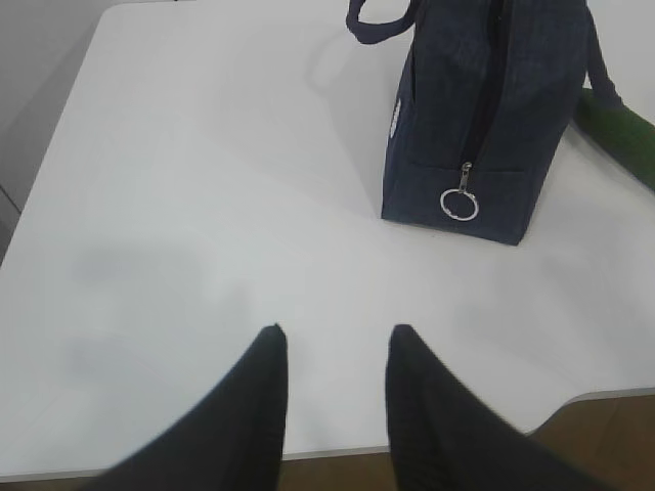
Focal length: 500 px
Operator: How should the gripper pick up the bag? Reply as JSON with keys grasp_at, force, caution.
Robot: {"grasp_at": "a strap or a fold of the fabric", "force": "gentle but firm", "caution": "soft sides may deform and loose straps may snag, so lift slowly"}
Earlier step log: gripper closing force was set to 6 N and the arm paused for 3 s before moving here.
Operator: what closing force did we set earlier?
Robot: The gripper closing force was set to 6 N.
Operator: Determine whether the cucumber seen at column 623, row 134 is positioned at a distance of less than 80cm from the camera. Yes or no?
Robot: Yes
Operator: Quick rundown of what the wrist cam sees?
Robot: A dark navy fabric bag with a zipper, a metal ring pull and side straps sits near the top right of a white tabletop. A long green object is partly visible behind it at the right edge. The rest of the table is clear, with two dark gripper fingers at the bottom of the view.
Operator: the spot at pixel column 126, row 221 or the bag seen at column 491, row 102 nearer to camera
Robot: The bag seen at column 491, row 102
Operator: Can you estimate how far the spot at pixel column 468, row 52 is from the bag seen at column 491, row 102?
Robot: 2.6cm
